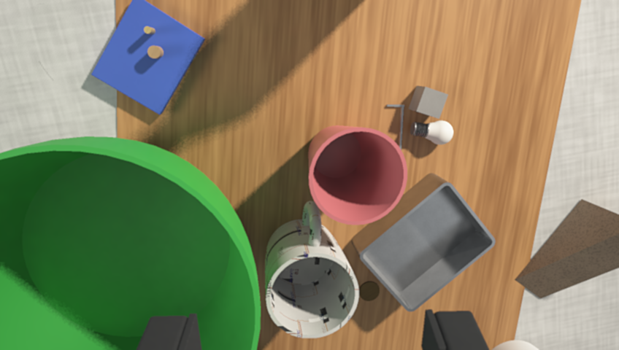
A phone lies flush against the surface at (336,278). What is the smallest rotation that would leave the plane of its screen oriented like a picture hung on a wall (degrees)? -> ~2 degrees
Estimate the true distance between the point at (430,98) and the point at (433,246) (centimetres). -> ~16 cm
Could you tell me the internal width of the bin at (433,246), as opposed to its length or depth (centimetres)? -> ~8 cm
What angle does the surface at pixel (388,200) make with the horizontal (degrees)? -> ~83 degrees
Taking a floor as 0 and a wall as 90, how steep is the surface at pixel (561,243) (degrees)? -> ~90 degrees
